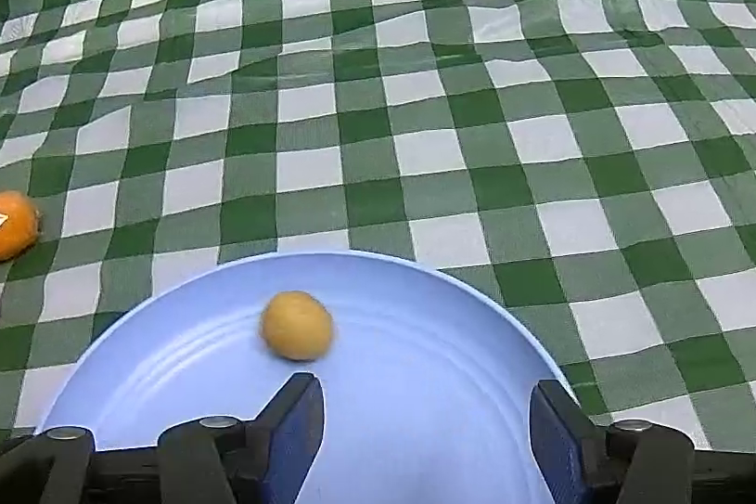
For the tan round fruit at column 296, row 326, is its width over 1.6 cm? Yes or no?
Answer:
Yes.
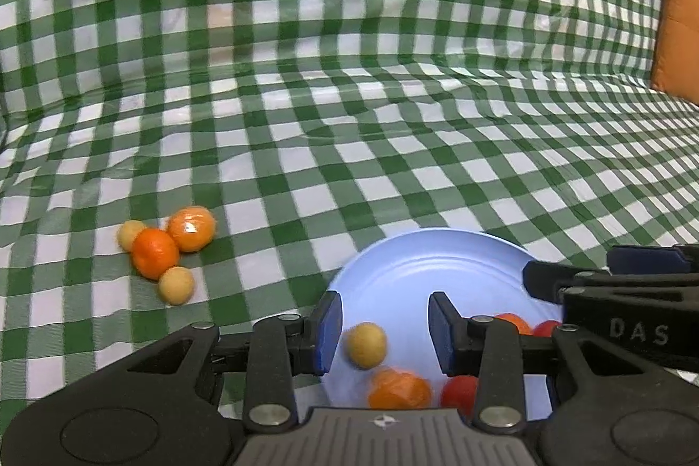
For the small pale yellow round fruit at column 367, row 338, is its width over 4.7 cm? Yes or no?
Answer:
No.
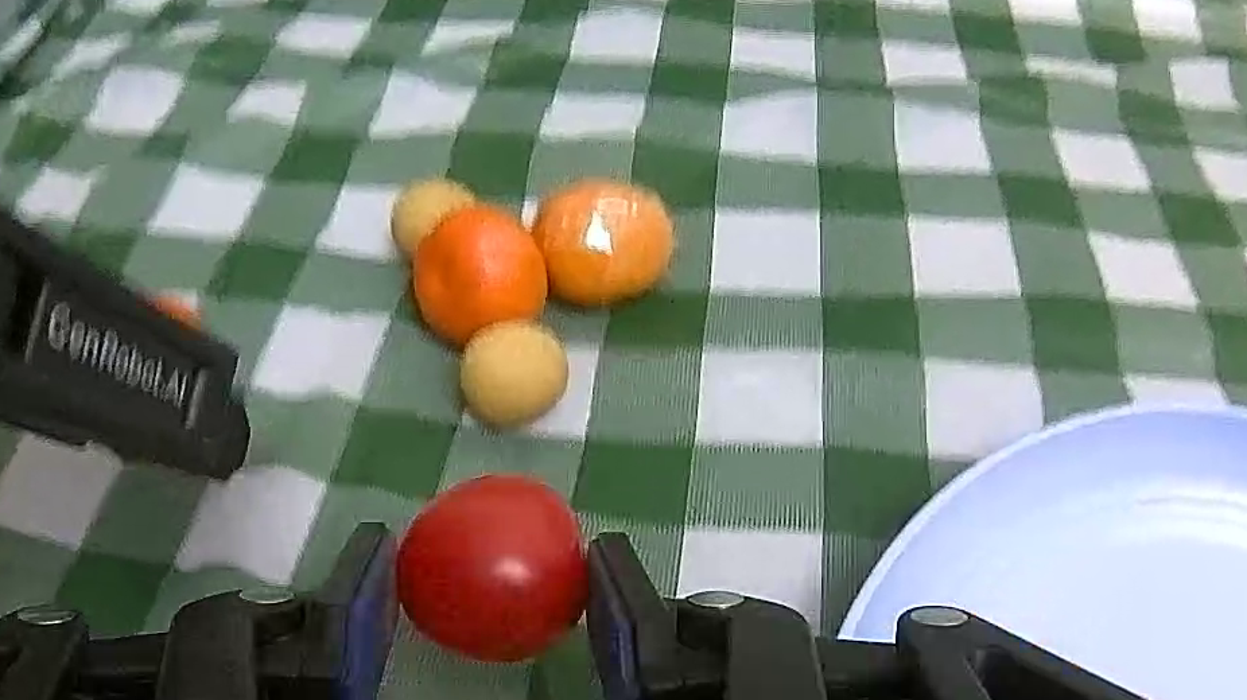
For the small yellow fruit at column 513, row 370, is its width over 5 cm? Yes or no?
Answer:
No.
